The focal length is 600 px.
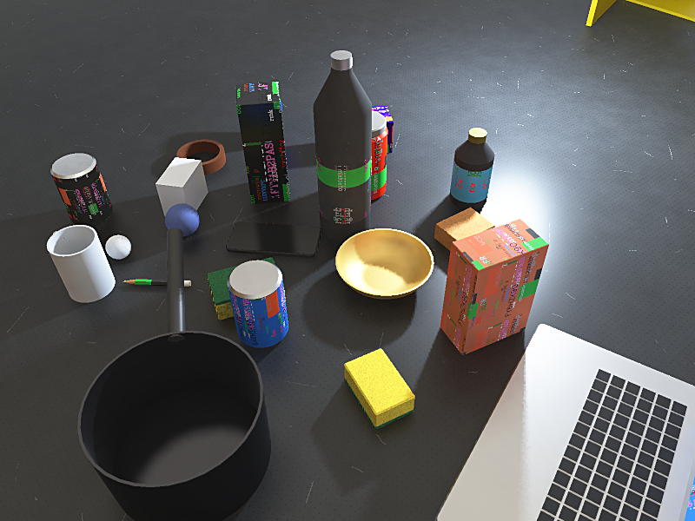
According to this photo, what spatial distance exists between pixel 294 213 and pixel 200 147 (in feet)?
0.947

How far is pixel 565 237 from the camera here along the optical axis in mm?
1026

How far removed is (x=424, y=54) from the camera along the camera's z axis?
61.14 inches

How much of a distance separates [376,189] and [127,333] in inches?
19.19

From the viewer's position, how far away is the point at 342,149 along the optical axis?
901 millimetres

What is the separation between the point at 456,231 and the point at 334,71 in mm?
327

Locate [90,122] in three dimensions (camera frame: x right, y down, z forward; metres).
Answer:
(-0.565, -0.303, 1.329)

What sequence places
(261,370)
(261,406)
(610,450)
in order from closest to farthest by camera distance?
(261,406) → (610,450) → (261,370)

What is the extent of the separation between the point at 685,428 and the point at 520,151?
642 millimetres

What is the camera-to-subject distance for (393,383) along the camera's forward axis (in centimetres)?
77.2

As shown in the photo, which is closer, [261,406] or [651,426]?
[261,406]

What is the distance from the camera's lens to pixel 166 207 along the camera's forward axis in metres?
1.068

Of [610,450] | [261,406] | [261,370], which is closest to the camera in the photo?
[261,406]

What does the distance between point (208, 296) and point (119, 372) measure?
238mm

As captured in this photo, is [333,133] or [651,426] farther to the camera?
[333,133]

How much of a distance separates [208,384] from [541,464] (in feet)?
1.413

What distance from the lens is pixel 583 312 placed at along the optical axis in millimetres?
903

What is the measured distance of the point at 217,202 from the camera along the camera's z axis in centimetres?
111.2

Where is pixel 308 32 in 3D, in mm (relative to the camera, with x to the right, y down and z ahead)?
(-107, -628, 1664)

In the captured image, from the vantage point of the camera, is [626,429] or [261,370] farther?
[261,370]

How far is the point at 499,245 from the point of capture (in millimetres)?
766

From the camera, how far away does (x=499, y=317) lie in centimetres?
82.5

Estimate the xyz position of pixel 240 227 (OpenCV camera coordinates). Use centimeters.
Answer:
(-18.6, -5.6, 104.6)
